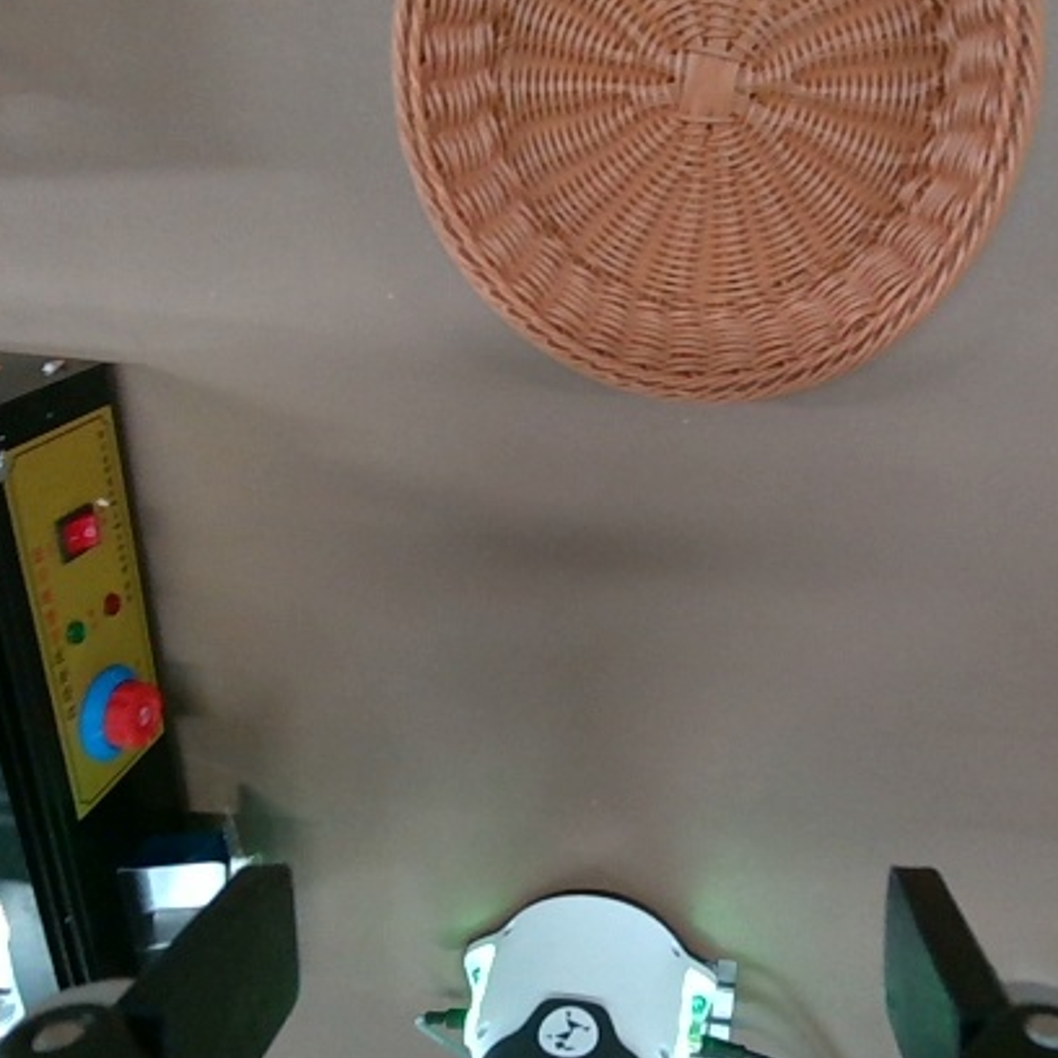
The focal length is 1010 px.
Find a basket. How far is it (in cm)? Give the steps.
Location: (714, 151)
Edges: (411, 162), (1017, 162)
Size in the image = 1017 - 411 = 606 px
True size ~ 28.3 cm
Depth = focal length * true size / size in the image = 1010 * 28.3 / 606 = 47.2 cm
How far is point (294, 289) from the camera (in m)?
0.561
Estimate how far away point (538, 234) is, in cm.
52.3
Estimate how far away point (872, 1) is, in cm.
47.4
